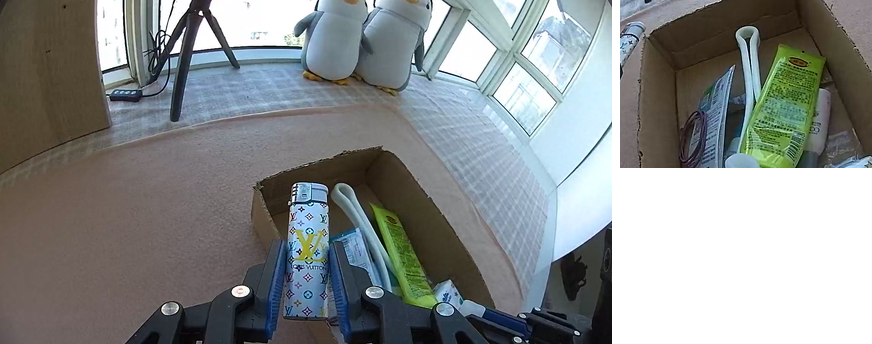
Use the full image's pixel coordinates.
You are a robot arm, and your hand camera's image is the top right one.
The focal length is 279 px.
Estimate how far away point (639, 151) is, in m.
0.195
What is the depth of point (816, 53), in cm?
26.3
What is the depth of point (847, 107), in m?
0.223
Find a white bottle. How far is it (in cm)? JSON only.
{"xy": [819, 124], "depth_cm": 21.1}
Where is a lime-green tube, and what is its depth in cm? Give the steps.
Position in the image: (785, 110)
Opposite edges: (753, 108), (810, 130)
Span in pixels = √((810 - 753)² + (130 - 108)²) = 61 px
Actual span ≈ 4.3 cm
Distance from the camera = focal length · actual span / span in pixels = 279 · 4.3 / 61 = 19.7 cm
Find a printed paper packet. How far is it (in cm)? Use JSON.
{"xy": [715, 119], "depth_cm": 21.6}
